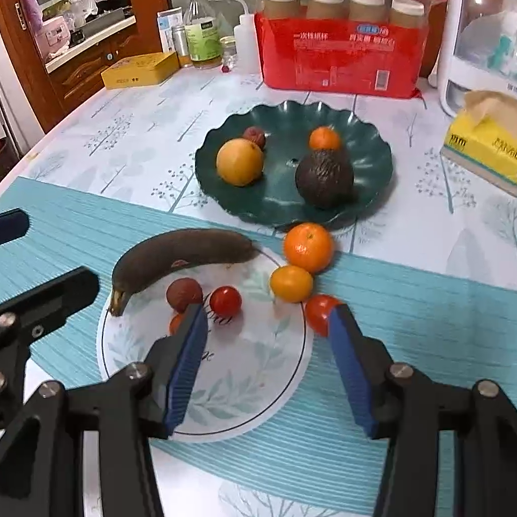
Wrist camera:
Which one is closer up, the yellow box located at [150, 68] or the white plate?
The white plate.
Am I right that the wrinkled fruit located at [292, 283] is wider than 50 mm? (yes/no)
No.
